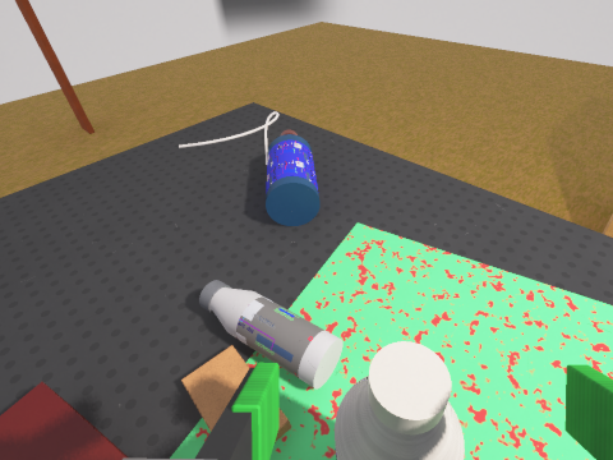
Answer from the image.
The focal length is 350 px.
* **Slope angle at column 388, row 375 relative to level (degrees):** 0
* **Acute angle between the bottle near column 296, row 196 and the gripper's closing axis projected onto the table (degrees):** 82
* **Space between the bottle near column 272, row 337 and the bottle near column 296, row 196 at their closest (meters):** 0.12
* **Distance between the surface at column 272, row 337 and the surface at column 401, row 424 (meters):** 0.19
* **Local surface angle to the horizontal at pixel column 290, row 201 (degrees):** 90
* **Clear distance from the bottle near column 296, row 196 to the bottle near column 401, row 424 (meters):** 0.27
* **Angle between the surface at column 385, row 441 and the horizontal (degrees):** 64
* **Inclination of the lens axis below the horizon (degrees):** 40
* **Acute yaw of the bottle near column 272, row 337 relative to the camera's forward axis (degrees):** 50
